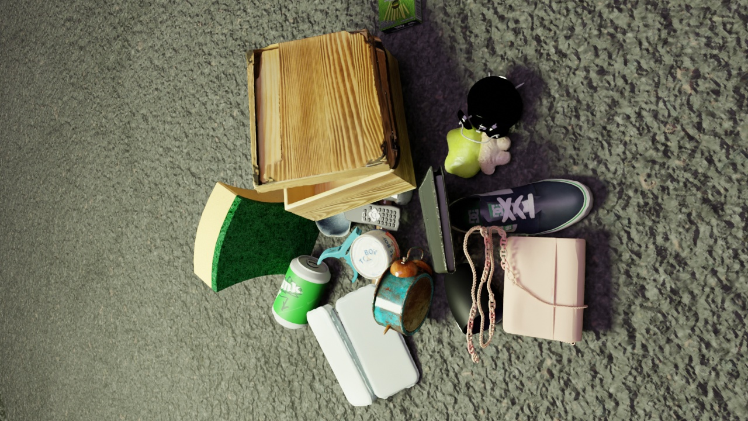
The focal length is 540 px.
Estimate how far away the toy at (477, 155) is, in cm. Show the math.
Edge pixels: (446, 156), (511, 156)
Real size ≈ 11.0 cm
Apparent size = 511 - 446 = 65 px
Depth = focal length · real size / apparent size = 540 · 11.0 / 65 = 91.4 cm
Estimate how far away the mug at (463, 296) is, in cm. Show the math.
Edge pixels: (455, 269), (488, 328)
Real size ≈ 11.3 cm
Apparent size = √((488 - 455)² + (328 - 269)²) = 68 px
Depth = focal length · real size / apparent size = 540 · 11.3 / 68 = 89.7 cm
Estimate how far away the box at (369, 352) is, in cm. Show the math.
Edge pixels: (339, 297), (389, 397)
Real size ≈ 21.1 cm
Apparent size = √((389 - 339)² + (397 - 297)²) = 112 px
Depth = focal length · real size / apparent size = 540 · 21.1 / 112 = 101.7 cm
